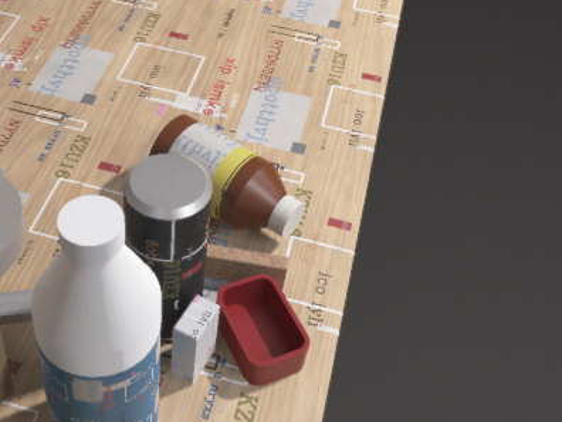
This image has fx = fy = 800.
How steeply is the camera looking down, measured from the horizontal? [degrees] 48
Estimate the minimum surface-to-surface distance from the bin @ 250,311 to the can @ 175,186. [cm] 1
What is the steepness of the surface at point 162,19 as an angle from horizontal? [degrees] 0
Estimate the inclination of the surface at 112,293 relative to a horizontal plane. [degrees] 64
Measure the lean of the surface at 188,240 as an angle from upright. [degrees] 0
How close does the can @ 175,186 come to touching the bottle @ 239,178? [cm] 5
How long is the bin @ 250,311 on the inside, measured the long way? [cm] 6
